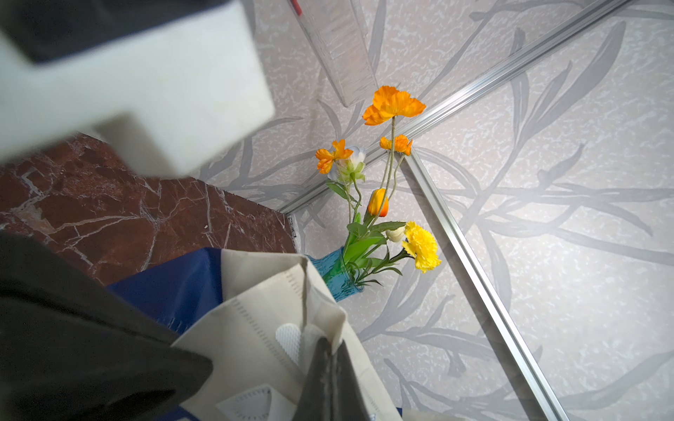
pixel (298,386) depth estimate:
3.9in
direct distance pixel (298,386)–pixel (442,170):
23.6in
camera range to pixel (470,193):
21.9in
